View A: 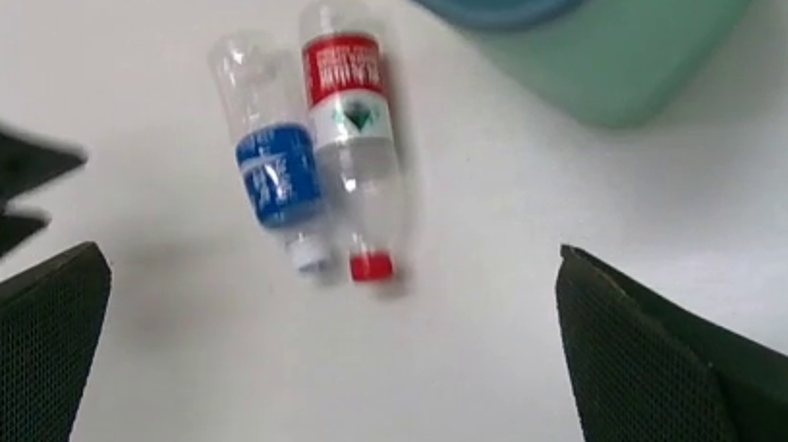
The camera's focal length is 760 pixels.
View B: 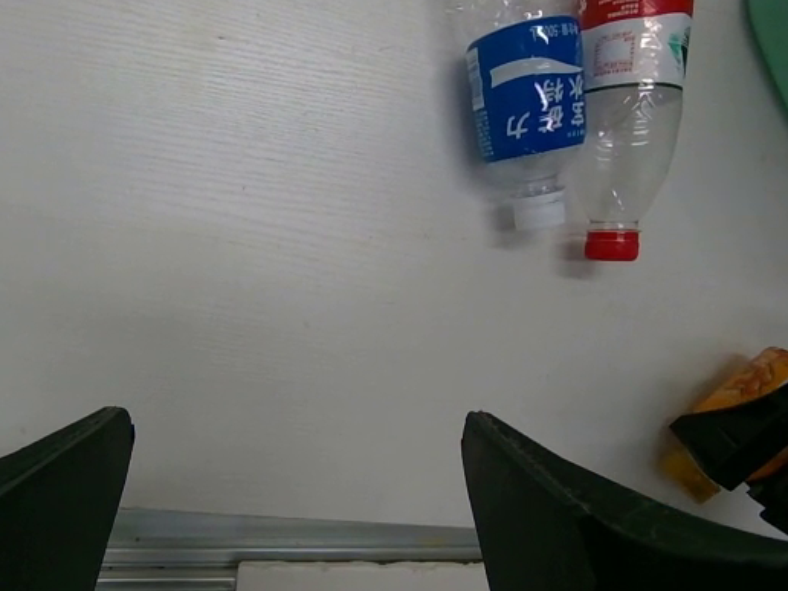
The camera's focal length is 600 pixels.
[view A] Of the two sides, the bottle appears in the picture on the left.
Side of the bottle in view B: right.
